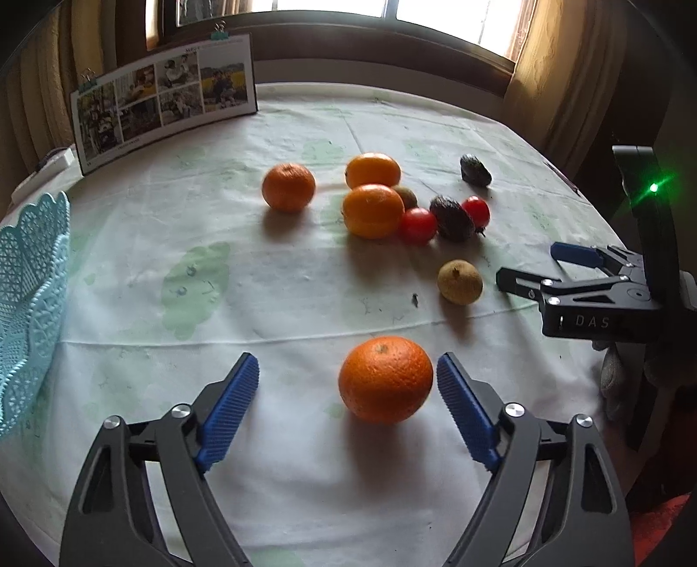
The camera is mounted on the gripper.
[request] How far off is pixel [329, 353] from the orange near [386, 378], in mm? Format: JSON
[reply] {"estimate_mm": 47}
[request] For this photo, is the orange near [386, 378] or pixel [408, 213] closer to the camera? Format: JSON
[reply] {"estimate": "orange near [386, 378]"}
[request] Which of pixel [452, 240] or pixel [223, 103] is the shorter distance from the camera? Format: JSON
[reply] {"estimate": "pixel [452, 240]"}
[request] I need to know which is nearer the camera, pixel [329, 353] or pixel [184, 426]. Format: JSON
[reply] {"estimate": "pixel [184, 426]"}
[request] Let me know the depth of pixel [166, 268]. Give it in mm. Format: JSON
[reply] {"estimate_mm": 150}
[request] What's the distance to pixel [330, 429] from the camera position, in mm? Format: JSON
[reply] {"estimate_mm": 110}
